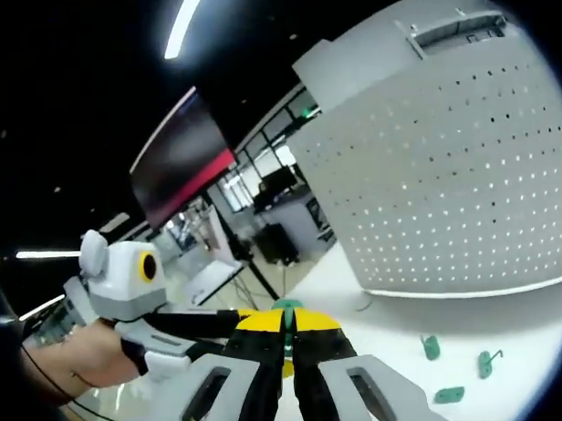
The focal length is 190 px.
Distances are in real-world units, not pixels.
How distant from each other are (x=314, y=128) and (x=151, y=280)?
11.51 inches

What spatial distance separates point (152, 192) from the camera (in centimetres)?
71.4

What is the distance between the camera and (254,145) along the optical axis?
16.535ft

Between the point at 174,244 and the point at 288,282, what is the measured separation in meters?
4.046

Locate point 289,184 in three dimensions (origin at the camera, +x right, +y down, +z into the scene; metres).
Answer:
(0.147, -0.446, 3.299)

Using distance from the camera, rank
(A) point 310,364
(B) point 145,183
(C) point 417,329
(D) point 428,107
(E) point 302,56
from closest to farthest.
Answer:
(A) point 310,364, (D) point 428,107, (C) point 417,329, (B) point 145,183, (E) point 302,56

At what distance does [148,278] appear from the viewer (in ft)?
0.425

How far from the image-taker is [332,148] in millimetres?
280

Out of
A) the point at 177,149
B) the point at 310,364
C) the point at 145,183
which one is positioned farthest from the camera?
the point at 145,183

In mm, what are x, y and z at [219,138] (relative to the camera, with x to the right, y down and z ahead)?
(-195, -230, 561)

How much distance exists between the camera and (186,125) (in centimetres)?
57.5

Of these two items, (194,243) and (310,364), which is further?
(194,243)

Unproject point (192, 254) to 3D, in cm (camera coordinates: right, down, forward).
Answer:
(-197.4, 96.8, 393.1)

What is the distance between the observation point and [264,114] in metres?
4.023

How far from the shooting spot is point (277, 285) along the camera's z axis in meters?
2.302

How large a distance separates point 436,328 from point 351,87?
280.1 centimetres

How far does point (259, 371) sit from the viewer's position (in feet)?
0.158

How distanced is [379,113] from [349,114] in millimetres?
44

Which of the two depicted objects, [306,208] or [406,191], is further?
[306,208]

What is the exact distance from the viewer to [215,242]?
0.842 m

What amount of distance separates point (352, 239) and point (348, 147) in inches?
6.81

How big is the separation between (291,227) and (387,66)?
2.618 metres

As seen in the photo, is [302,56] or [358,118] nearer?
[358,118]
